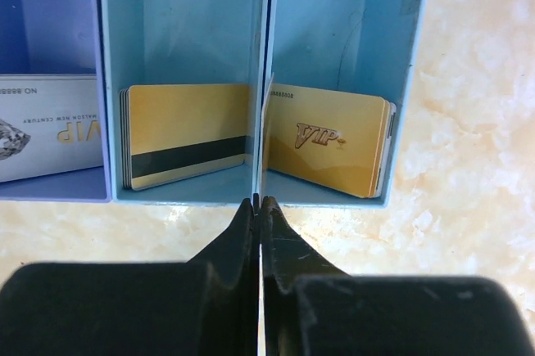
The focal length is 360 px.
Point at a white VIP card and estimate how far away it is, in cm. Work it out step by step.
Location: (36, 116)
Edges: (31, 74), (46, 174)
Size in pixels = √((46 − 31)² + (174 − 74)²) = 101 px
Actual size ≈ 5.5 cm
Depth = focal length × actual size / size in pixels = 360 × 5.5 / 101 = 19.6 cm
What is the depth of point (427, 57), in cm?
24.3
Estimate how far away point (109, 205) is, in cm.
25.7
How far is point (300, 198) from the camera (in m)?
0.199
